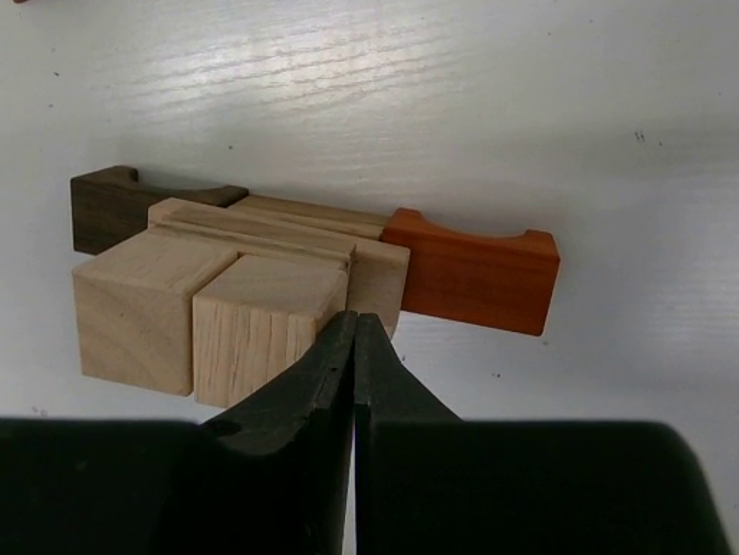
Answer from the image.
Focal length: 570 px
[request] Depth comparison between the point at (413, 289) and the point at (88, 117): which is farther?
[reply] The point at (88, 117)
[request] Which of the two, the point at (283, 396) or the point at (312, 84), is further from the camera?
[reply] The point at (312, 84)
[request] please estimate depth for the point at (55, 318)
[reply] About 27.1 centimetres
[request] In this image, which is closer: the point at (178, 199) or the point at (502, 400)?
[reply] The point at (178, 199)
